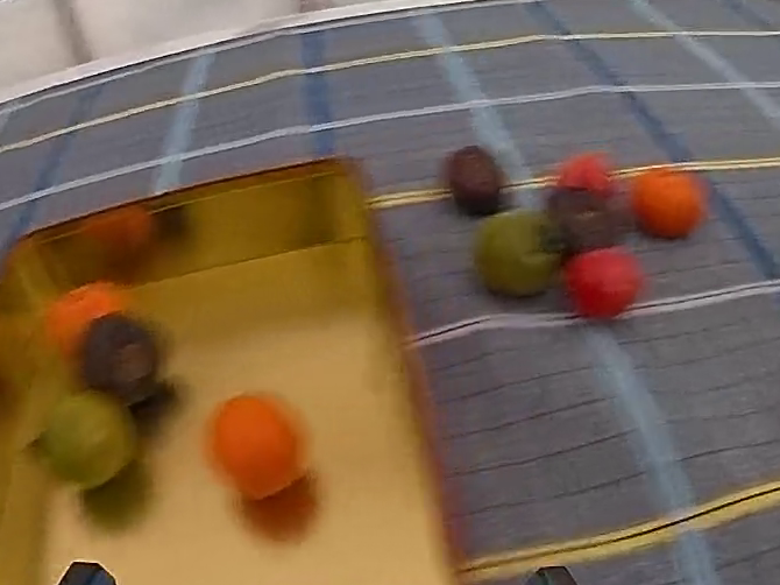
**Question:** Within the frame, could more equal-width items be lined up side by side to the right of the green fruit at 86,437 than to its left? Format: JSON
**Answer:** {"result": "yes"}

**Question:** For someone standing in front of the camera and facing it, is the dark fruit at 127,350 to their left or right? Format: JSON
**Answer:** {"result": "right"}

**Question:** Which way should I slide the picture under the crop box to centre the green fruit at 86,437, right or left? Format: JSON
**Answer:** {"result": "right"}

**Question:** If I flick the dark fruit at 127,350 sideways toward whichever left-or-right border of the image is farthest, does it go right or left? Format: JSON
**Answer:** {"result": "right"}

